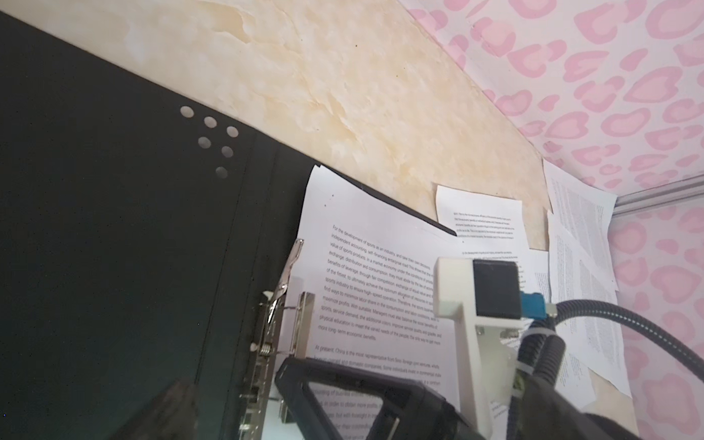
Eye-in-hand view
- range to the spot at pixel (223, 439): 20 cm.
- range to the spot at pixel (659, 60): 50 cm.
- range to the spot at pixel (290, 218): 26 cm.
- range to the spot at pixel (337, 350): 26 cm.
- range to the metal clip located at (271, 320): 23 cm.
